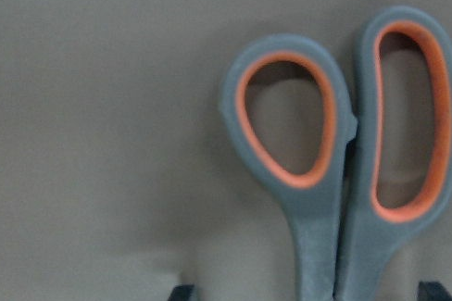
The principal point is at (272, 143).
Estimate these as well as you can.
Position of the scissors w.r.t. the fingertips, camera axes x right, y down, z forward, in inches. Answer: (0.4, -0.9, -0.8)
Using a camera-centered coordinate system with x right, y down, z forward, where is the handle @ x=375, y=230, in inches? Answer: (1.3, 1.1, 5.5)
